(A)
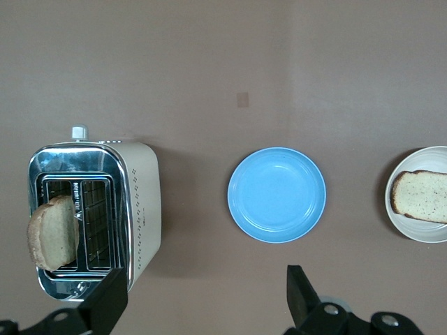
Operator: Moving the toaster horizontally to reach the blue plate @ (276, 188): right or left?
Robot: Right
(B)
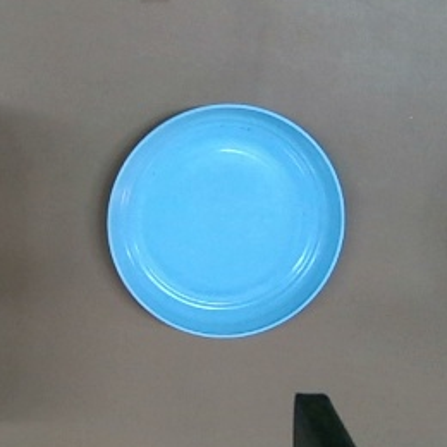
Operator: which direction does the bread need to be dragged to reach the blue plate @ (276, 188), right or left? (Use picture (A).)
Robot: Right
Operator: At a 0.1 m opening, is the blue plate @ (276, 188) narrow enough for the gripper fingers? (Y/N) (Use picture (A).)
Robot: N
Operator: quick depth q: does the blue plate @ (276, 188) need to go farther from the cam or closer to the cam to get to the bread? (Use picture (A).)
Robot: Closer
